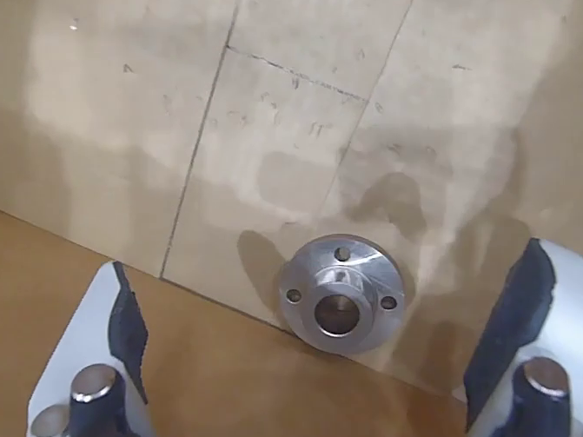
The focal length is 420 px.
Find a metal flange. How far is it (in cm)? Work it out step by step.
Pixel: (342, 298)
Edges: (279, 294), (404, 294)
Size in the image = 404 - 279 = 125 px
Real size ~ 5.6 cm
Depth = focal length * real size / size in the image = 420 * 5.6 / 125 = 18.8 cm
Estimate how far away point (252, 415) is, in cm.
16.0
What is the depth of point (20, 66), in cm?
18.3
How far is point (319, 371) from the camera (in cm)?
19.3
